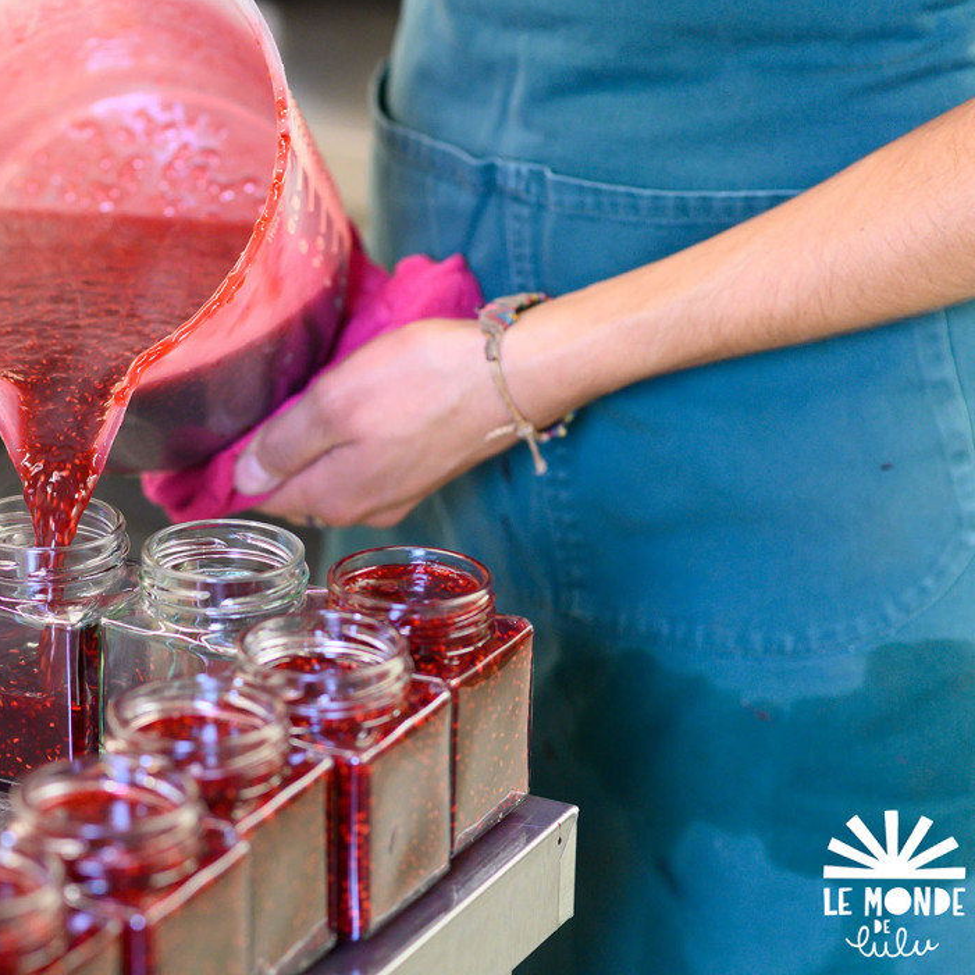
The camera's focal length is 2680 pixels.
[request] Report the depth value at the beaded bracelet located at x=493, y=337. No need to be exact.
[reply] About 996 millimetres from the camera.
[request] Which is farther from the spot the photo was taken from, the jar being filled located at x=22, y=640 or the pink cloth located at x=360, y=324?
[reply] The pink cloth lies farther out.
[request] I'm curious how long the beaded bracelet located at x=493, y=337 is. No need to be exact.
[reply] Roughly 68 millimetres at its longest.
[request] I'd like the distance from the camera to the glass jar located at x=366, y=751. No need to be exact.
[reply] Close to 800 millimetres.
